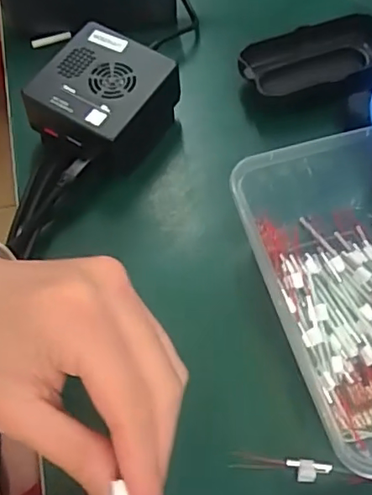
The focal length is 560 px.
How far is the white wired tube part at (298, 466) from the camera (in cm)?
29.2
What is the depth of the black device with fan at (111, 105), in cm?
37.4
